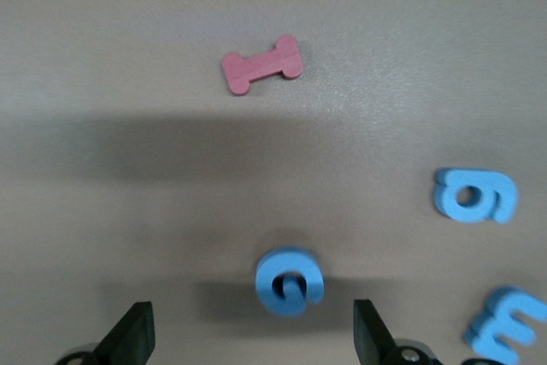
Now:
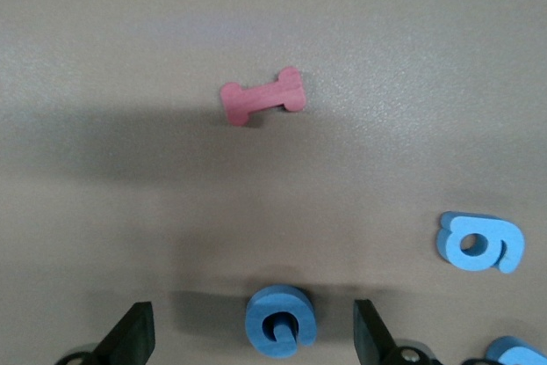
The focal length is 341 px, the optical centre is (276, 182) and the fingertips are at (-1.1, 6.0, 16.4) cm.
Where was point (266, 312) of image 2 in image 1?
[275, 272]
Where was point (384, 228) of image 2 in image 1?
[383, 186]
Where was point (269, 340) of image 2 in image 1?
[280, 300]
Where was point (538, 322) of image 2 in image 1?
[534, 269]
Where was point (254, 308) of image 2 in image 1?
[263, 269]
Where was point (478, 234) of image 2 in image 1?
[472, 186]
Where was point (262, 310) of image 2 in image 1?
[270, 270]
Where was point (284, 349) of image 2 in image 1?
[293, 306]
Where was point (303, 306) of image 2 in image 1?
[309, 263]
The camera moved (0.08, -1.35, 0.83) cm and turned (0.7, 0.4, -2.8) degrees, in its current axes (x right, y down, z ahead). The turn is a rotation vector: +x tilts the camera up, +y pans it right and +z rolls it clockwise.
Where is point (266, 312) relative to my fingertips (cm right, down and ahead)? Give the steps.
Same point in image 1: (275, 272)
Lens distortion: small
Corrected for the turn = (275, 272) rotated by (-0.7, -0.4, 2.8) degrees = (268, 276)
Parallax in y = 276 − 312 = -36 px
Pixels from centre = 276 − 182 = 94 px
Depth = (focal length × move down − pixels from centre × move ahead) / parallax = (341 × (-1.35) − 94 × 0.83) / (-36) = (-460.35 − 78.02) / (-36) = -538.37 / (-36) = 15.0 cm
Right of the camera = (x − centre x) × depth / focal length = (266 − 276) × 15.0 / 341 = -0.4 cm
Down from the camera = (y − centre y) × depth / focal length = (312 − 182) × 15.0 / 341 = 5.7 cm
From the fingertips = (right, down, depth) − fingertips = (-0.4, 5.7, 15.0) − (-1.1, 6.0, 16.4) = (0.7, -0.3, -1.4) cm
Is that point where the fingertips would close? yes
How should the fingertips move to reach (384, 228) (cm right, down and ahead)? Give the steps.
Same point in image 1: (383, 186)
Lens distortion: small
Corrected for the turn = (383, 186) rotated by (-0.7, -0.4, 2.8) degrees = (380, 195)
Parallax in y = 195 − 228 = -33 px
Pixels from centre = 195 − 182 = 13 px
Depth = (focal length × move down − pixels from centre × move ahead) / parallax = (341 × (-1.35) − 13 × 0.83) / (-33) = (-460.35 − 10.79) / (-33) = -471.14 / (-33) = 14.3 cm
Right of the camera = (x − centre x) × depth / focal length = (384 − 276) × 14.3 / 341 = 4.5 cm
Down from the camera = (y − centre y) × depth / focal length = (228 − 182) × 14.3 / 341 = 1.9 cm
From the fingertips = (right, down, depth) − fingertips = (4.5, 1.9, 14.3) − (-1.1, 6.0, 16.4) = (5.6, -4.1, -2.1) cm
Is that point where the fingertips would close? no
